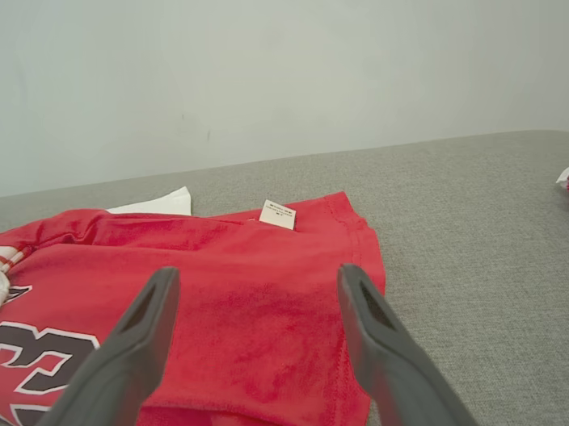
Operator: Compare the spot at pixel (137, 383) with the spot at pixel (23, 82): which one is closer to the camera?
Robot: the spot at pixel (137, 383)
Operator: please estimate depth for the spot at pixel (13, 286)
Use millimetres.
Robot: 259 millimetres
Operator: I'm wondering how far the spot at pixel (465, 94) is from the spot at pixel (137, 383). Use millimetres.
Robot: 663 millimetres
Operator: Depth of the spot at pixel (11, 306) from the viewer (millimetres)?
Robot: 232 millimetres
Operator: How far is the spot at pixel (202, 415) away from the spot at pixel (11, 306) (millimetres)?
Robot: 151 millimetres
